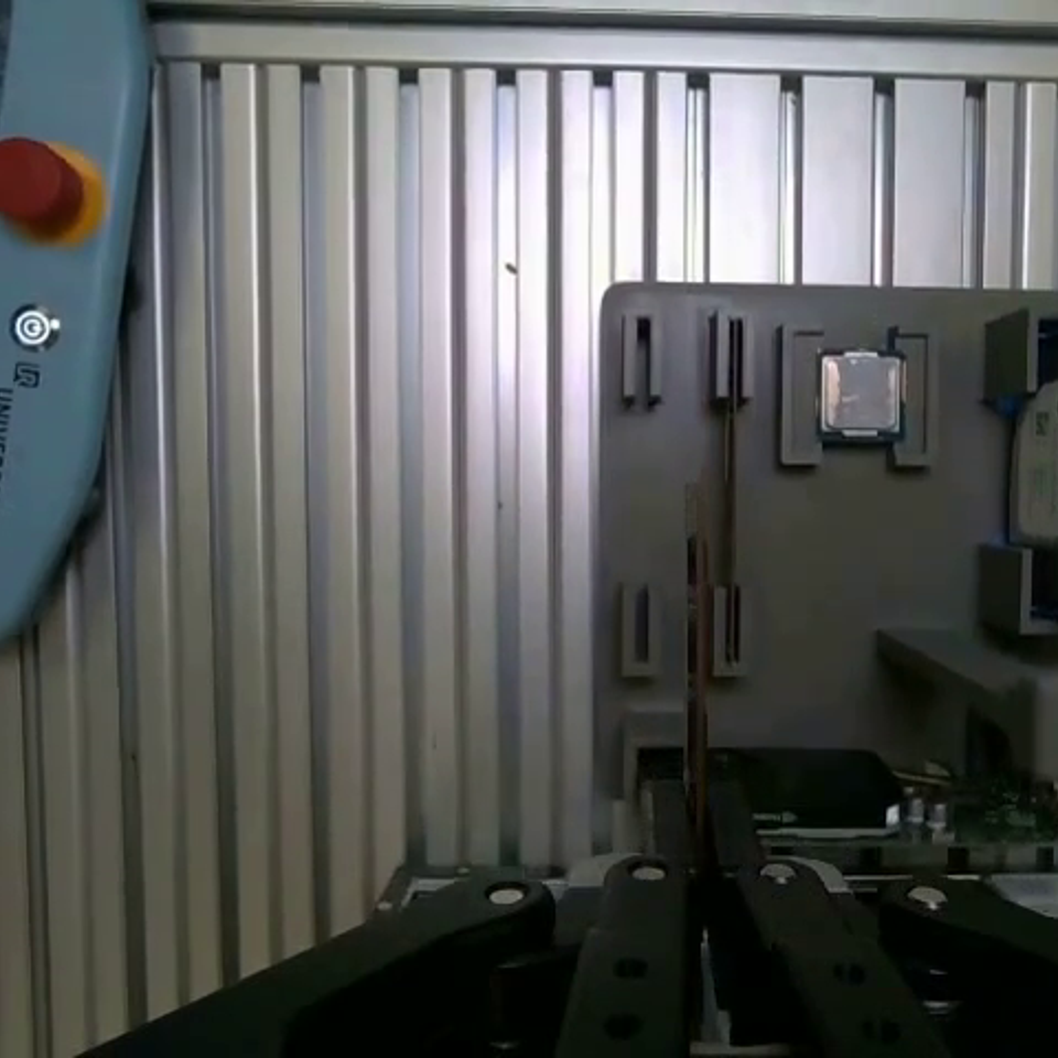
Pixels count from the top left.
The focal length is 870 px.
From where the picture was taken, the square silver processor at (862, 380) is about 14 inches away.
